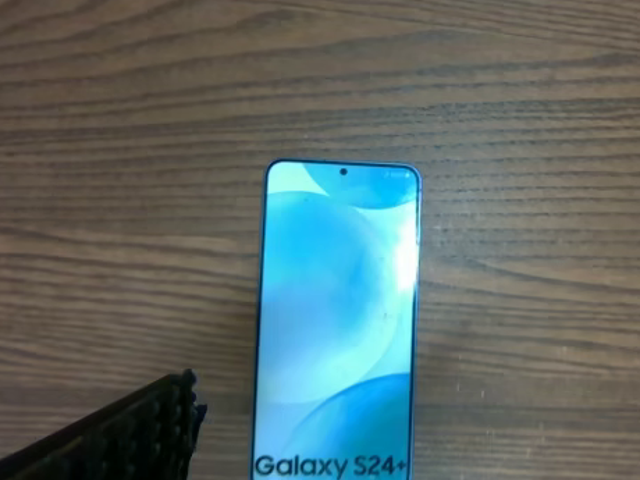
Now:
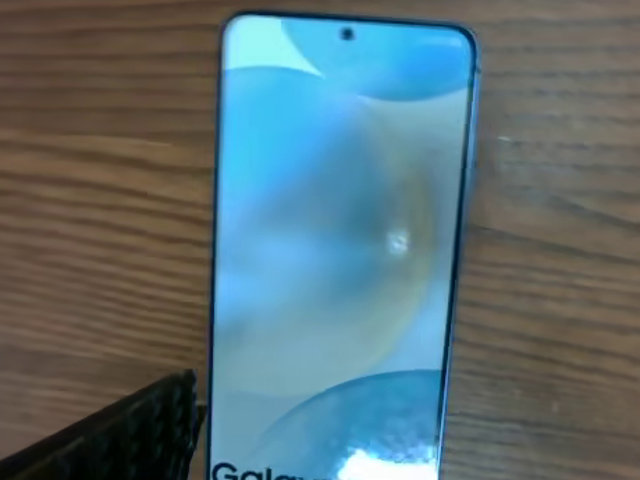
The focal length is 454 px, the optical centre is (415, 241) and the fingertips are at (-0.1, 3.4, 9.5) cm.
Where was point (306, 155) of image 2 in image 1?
[321, 243]
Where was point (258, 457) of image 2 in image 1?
[289, 448]
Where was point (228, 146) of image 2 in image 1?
[270, 240]
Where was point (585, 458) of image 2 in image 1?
[504, 427]
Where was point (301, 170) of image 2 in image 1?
[317, 253]
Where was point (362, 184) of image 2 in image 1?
[355, 260]
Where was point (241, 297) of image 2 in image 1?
[278, 337]
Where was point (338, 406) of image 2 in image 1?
[344, 405]
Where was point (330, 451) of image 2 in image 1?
[340, 436]
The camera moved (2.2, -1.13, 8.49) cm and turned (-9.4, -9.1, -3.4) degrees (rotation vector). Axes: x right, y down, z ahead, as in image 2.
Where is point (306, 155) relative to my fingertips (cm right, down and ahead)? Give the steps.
Same point in image 1: (321, 243)
Lens distortion: small
Without the rotation = (321, 243) rotated by (9.4, 9.1, 3.4) degrees = (396, 165)
Disparity in x = 396 − 306 = 90 px
Pixels from centre = 396 − 415 = -19 px
Depth = (focal length × move right − pixels from centre × move ahead) ÷ disparity = (454 × 2.2 − (-19) × 8.49) ÷ 90 = (998.8 − (-161.31)) ÷ 90 = 1160.11 ÷ 90 = 12.9 cm
Right of the camera = (x − centre x) × depth ÷ focal length = (306 − 415) × 12.9 ÷ 454 = -3.1 cm
Down from the camera = (y − centre y) × depth ÷ focal length = (155 − 241) × 12.9 ÷ 454 = -2.4 cm
From the fingertips = (right, down, depth) − fingertips = (-3.1, -2.4, 12.9) − (-0.1, 3.4, 9.5) = (-3.0, -5.8, 3.4) cm
If I closed now, would that point be between the fingertips? no
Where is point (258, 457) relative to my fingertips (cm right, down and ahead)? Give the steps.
Same point in image 1: (289, 448)
Lens distortion: small
Without the rotation = (289, 448) rotated by (9.4, 9.1, 3.4) degrees = (360, 354)
Disparity in y = 354 − 457 = -103 px
Pixels from centre = 354 − 241 = 113 px
Depth = (focal length × move down − pixels from centre × move ahead) ÷ disparity = (454 × (-1.13) − 113 × 8.49) ÷ (-103) = (-513.02 − 959.37) ÷ (-103) = -1472.39 ÷ (-103) = 14.3 cm
Right of the camera = (x − centre x) × depth ÷ focal length = (258 − 415) × 14.3 ÷ 454 = -4.9 cm
Down from the camera = (y − centre y) × depth ÷ focal length = (457 − 241) × 14.3 ÷ 454 = 6.8 cm
From the fingertips = (right, down, depth) − fingertips = (-4.9, 6.8, 14.3) − (-0.1, 3.4, 9.5) = (-4.8, 3.4, 4.8) cm
If I closed now, would that point be between the fingertips? no
